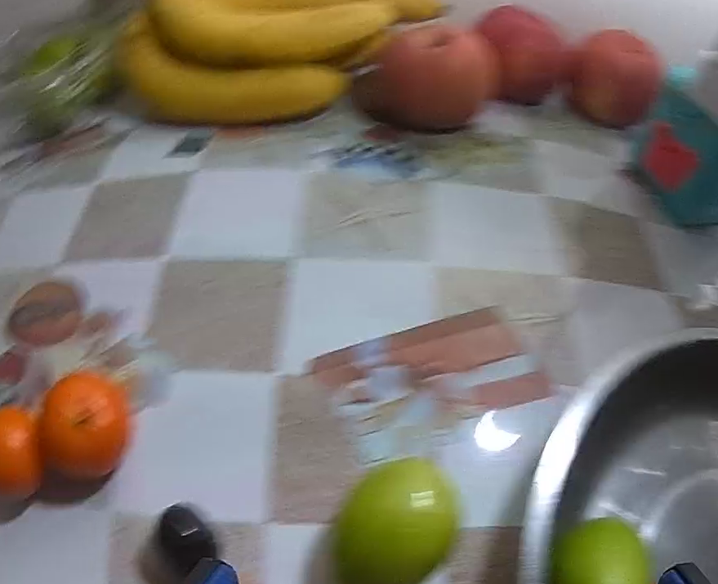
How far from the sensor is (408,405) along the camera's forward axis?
0.650 ft

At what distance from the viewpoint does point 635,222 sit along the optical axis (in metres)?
0.273

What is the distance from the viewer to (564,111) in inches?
13.64

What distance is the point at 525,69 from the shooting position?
311 millimetres

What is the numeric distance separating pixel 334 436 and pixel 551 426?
0.091 metres

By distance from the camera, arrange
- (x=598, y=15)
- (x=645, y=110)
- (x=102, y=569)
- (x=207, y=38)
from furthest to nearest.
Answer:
(x=598, y=15)
(x=645, y=110)
(x=207, y=38)
(x=102, y=569)

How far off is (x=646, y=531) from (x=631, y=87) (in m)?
0.299

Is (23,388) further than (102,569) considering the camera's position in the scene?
Yes

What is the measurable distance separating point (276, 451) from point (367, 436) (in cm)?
3.6

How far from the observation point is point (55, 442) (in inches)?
6.15

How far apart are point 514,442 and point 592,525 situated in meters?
0.052

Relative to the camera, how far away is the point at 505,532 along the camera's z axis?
16.8 centimetres

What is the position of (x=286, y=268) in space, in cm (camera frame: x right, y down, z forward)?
(-3.4, -1.2, 23.8)

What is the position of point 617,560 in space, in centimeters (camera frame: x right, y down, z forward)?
(8.0, 8.1, 12.3)

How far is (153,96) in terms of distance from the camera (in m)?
0.296

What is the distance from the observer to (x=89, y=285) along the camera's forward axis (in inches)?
9.20

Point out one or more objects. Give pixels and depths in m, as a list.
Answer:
- green apple (396, 525): 0.138 m

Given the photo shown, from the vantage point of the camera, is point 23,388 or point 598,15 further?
point 598,15
